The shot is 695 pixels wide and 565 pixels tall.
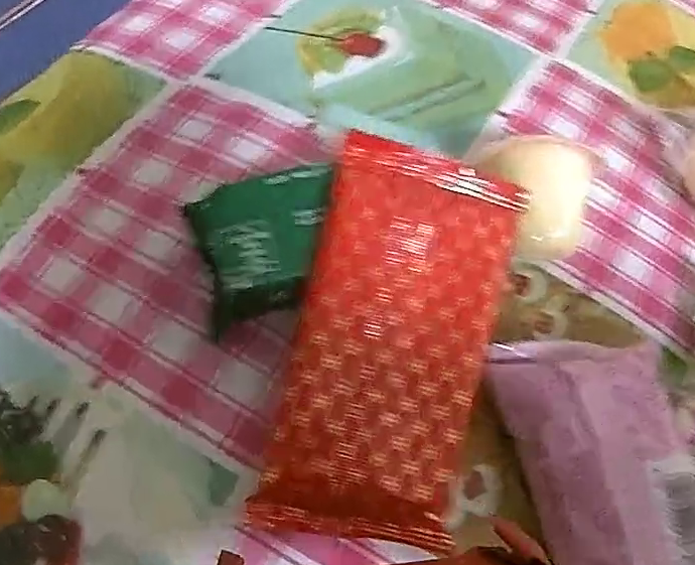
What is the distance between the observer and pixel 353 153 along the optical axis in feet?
0.615

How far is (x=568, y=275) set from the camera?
0.224m

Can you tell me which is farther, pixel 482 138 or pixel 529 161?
pixel 482 138

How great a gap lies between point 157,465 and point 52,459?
0.035m

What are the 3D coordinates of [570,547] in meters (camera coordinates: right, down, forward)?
(0.061, 0.069, 0.148)

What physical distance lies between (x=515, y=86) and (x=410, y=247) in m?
0.139

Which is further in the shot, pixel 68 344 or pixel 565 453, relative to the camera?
pixel 68 344

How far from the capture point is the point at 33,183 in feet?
0.731

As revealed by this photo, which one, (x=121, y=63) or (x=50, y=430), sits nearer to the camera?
(x=50, y=430)

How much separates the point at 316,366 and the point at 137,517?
2.73 inches

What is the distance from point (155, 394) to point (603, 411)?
0.439ft

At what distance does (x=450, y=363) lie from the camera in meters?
0.174

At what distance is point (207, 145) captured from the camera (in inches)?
9.33

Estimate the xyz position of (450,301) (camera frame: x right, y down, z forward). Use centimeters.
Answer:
(3.0, 0.5, 17.8)

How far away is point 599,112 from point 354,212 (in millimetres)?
162

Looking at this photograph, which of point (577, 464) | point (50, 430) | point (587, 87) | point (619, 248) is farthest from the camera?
point (587, 87)

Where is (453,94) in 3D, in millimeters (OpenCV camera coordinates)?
(45, -86, 265)

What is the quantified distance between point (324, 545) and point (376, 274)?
0.079m

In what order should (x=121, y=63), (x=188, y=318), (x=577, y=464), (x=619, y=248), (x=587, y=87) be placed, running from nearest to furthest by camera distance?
(x=577, y=464)
(x=188, y=318)
(x=619, y=248)
(x=121, y=63)
(x=587, y=87)

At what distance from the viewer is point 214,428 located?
18.1cm

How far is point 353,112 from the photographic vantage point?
0.252 m

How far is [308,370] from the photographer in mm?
167

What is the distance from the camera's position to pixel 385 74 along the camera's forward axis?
267 mm
